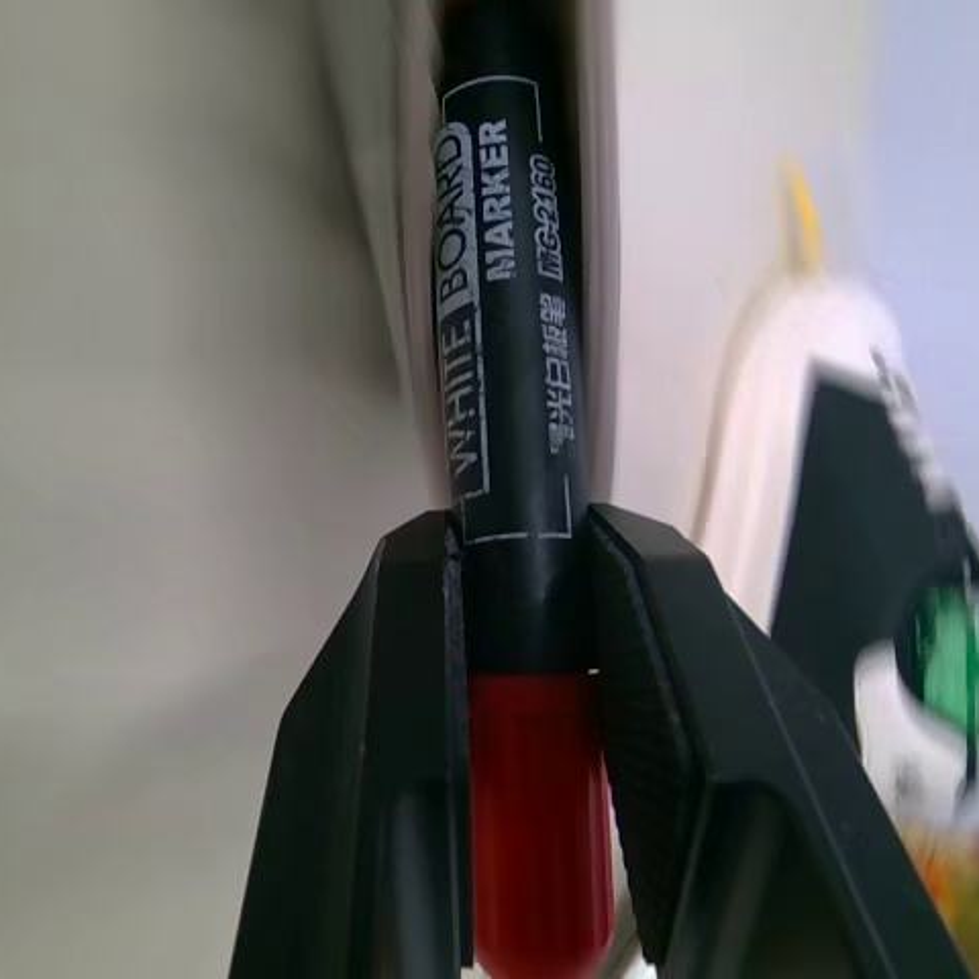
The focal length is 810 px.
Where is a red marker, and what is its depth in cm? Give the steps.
Location: (504, 408)
Endpoints: (452, 493), (580, 486)
Span in pixels = sqrt((580 - 452)**2 + (493 - 486)**2) = 128 px
True span ~ 1.5 cm
Depth = focal length * true span / span in pixels = 810 * 1.5 / 128 = 9.5 cm
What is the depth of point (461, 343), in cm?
9.5
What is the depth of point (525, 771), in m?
0.085
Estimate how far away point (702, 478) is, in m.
0.354
